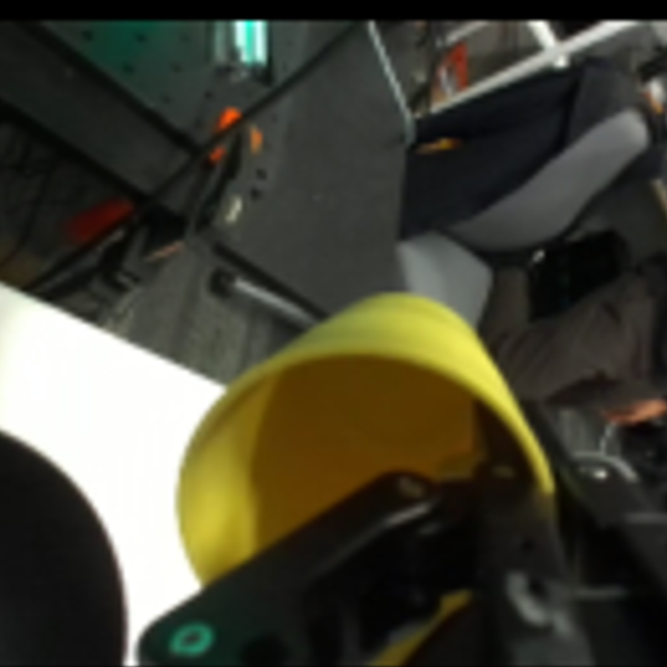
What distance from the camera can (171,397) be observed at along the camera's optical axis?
1.246 ft

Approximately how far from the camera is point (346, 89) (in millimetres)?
913

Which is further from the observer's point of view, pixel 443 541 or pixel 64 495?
pixel 64 495

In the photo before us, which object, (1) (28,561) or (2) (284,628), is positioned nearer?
(2) (284,628)

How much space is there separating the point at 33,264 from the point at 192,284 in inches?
10.17

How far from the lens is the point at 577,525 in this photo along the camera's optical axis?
0.104 m

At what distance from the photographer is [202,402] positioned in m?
0.395

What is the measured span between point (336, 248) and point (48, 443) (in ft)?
1.754

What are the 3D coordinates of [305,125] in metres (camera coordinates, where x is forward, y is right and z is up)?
(0.819, -0.034, 0.269)

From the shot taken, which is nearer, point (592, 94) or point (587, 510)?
point (587, 510)

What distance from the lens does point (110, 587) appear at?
26.5cm

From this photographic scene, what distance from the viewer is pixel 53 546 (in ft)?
0.890

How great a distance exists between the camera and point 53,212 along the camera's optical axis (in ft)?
3.796

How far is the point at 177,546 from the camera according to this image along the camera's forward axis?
35.8 cm

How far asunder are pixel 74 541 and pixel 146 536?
0.265 feet

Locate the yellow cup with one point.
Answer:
(366, 443)

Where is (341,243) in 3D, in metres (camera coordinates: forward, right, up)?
(0.819, 0.012, 0.117)

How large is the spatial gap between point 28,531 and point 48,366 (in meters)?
0.090
